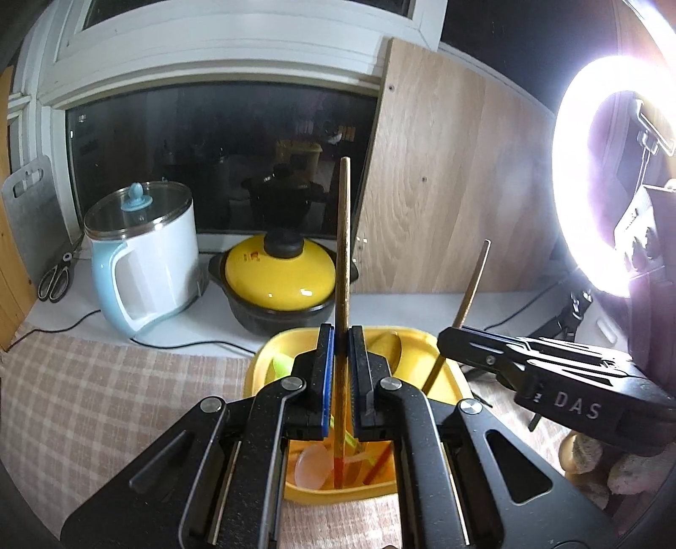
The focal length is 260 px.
Which has more distance from the camera: point (205, 331) or point (189, 398)? Answer: I think point (205, 331).
Pick the nearer of point (308, 292) and point (536, 137). Answer: Should be point (308, 292).
What's the depth to point (369, 96)? Answer: It's roughly 0.358 m from the lens.
